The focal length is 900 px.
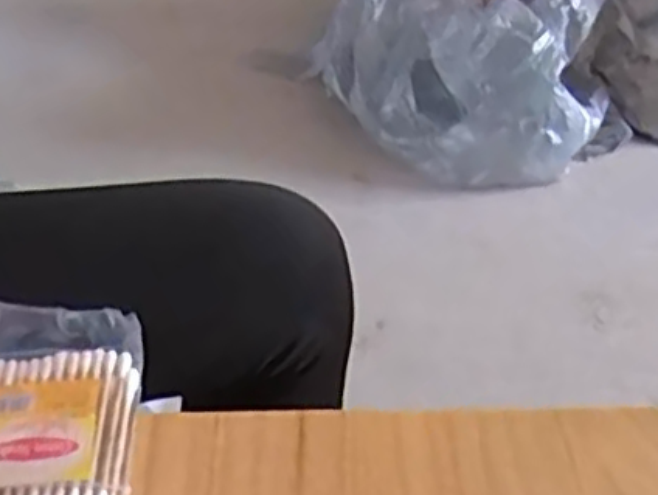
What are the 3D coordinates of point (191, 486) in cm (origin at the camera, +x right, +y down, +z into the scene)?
(-4.7, 8.2, 31.0)

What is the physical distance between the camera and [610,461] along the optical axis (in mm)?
326

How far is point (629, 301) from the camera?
1131 millimetres

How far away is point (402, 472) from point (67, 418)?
119 mm

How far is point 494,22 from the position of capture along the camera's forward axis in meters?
1.208

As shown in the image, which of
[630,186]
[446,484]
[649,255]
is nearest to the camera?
[446,484]

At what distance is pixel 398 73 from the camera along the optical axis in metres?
1.344

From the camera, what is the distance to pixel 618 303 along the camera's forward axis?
1125mm

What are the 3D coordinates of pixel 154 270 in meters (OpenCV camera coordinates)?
(-0.088, 0.012, 0.463)

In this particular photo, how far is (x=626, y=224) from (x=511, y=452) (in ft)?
3.293

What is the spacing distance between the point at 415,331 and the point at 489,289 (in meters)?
0.124

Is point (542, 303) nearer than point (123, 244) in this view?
No

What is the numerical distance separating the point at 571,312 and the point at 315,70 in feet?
2.009

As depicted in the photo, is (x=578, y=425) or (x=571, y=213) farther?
(x=571, y=213)

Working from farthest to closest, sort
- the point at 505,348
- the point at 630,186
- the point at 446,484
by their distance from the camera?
the point at 630,186
the point at 505,348
the point at 446,484

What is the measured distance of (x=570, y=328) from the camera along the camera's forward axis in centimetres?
110.2

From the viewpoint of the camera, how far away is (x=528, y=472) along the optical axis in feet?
1.048

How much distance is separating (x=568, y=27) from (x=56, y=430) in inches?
45.51

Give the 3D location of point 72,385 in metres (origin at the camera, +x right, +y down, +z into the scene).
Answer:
(-0.092, 0.050, 0.330)

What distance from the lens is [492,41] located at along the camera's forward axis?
47.73 inches

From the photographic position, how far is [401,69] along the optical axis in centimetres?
134.8

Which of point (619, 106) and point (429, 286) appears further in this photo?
point (619, 106)

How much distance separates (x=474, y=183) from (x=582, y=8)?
0.324 meters
